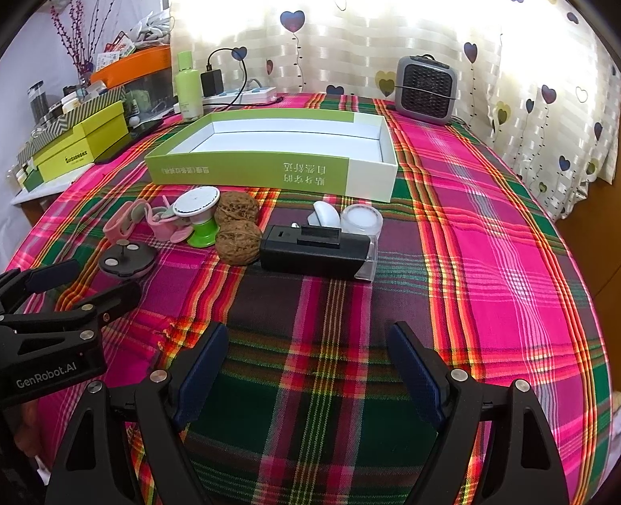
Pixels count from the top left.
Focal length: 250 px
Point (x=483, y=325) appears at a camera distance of 11.6 centimetres.
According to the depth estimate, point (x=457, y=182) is 22.6 centimetres from the camera.
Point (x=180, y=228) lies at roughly 15.6 centimetres from the camera.
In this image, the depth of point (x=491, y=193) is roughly 22.0 centimetres.
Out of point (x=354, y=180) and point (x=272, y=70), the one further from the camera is point (x=272, y=70).
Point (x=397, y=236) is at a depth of 16.6 centimetres.
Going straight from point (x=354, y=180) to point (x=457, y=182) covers 13.3 centimetres.
